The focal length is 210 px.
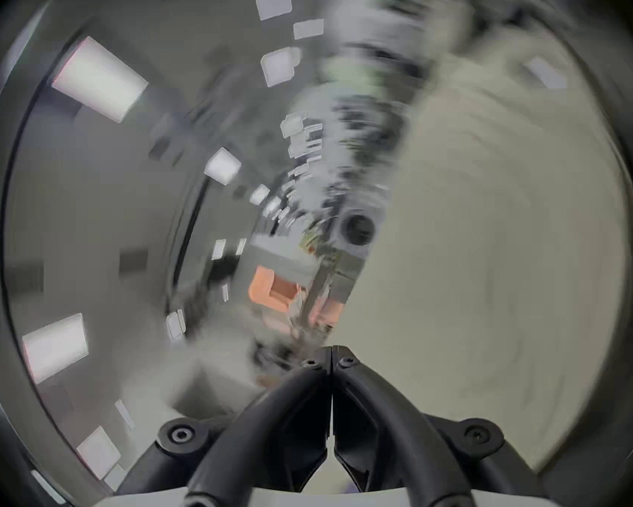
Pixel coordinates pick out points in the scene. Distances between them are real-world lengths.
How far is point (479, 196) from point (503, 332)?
36.8 centimetres

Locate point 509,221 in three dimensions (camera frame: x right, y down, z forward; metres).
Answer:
(0.401, -0.069, 0.317)

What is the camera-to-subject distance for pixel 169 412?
2.828m

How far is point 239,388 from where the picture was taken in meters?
4.834

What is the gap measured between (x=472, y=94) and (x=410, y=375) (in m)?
1.019

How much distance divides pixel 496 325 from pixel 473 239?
24.0cm

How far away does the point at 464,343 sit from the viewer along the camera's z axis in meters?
0.332

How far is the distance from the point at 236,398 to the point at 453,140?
6853 mm

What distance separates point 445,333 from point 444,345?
3.0cm

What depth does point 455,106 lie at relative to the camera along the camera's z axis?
2.211 ft

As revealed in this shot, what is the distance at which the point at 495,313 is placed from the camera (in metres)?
0.286

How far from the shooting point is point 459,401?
261mm

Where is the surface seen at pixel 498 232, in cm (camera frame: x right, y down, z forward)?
(39.3, -4.8, 34.4)

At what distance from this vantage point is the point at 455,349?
349 millimetres

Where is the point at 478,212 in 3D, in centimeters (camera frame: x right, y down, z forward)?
(41.7, -10.8, 43.5)

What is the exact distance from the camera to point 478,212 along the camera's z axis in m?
0.433

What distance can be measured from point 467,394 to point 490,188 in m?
0.473

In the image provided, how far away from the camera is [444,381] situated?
12.96 inches
